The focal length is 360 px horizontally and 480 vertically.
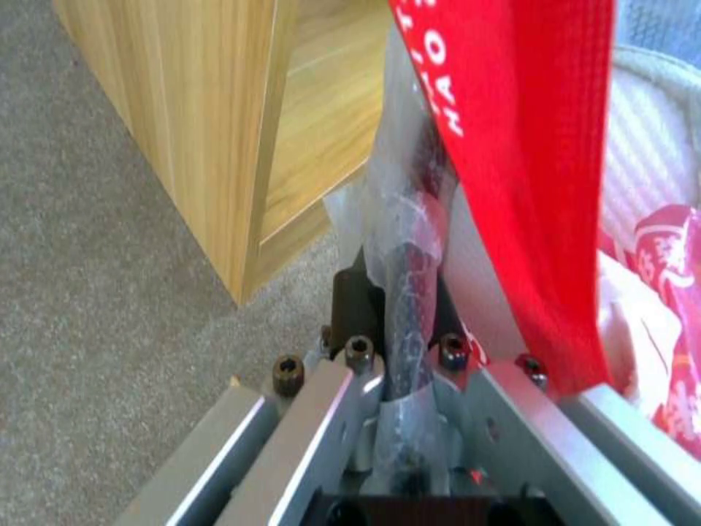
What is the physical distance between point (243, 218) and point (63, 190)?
24.3cm

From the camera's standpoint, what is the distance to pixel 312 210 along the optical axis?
1.243 ft

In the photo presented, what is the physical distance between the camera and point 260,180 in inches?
10.32

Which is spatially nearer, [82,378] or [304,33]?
[82,378]

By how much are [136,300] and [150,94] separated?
155mm

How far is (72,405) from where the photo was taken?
1.034 feet

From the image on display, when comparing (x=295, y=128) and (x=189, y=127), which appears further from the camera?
(x=295, y=128)

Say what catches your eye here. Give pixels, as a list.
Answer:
- red wrapper [534, 168]

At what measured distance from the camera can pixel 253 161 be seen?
0.805 ft

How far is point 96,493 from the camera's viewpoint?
0.978ft

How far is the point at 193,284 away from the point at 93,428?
13.3 centimetres

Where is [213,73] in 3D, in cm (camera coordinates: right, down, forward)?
(-9.0, -9.5, 23.3)

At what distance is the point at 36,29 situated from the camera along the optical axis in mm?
444

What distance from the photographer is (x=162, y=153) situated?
0.372m

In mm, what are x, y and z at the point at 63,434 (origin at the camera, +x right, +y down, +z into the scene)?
(-249, 109, 305)

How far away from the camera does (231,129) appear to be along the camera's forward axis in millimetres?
248

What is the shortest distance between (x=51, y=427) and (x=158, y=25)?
269 mm

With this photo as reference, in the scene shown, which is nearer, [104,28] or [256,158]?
[256,158]
